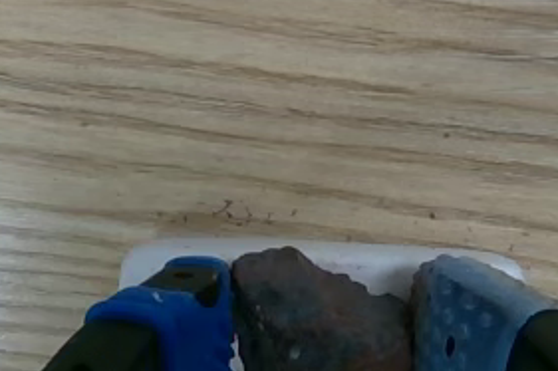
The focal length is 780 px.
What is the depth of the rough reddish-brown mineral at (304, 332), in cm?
13.1
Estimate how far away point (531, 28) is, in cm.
10.8
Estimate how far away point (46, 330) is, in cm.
13.7
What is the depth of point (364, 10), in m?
0.110
